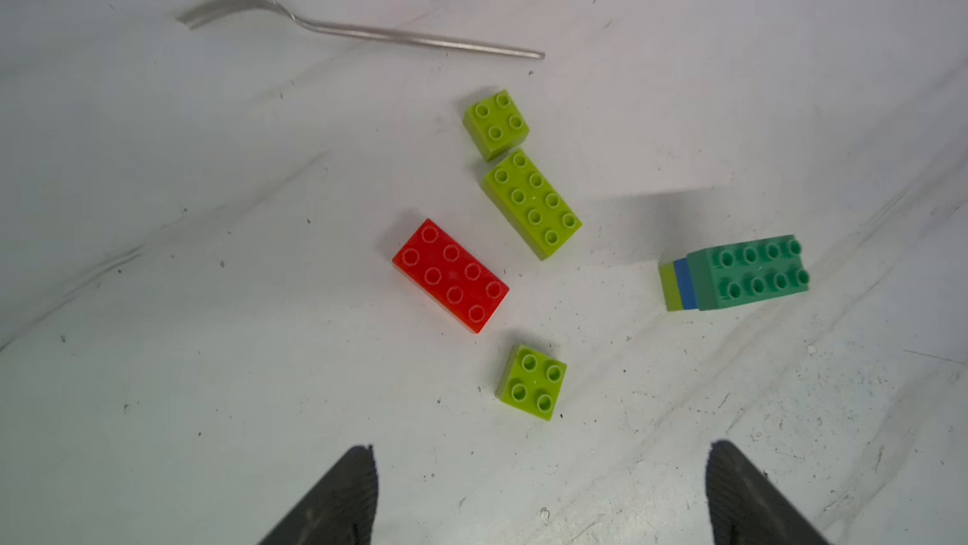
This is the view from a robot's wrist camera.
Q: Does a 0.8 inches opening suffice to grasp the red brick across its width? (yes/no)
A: No
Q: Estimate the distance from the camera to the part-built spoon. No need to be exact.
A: Maybe 10 inches.
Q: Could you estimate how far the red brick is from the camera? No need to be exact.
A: Roughly 10 inches.
